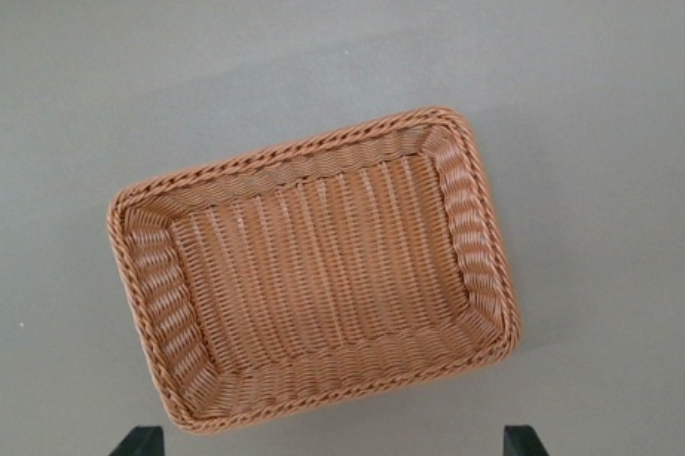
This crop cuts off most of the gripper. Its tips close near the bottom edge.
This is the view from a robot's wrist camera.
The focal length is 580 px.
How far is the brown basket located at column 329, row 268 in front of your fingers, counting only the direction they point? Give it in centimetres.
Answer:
41.6 centimetres in the pointing direction.
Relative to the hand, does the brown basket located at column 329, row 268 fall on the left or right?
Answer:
The answer is left.
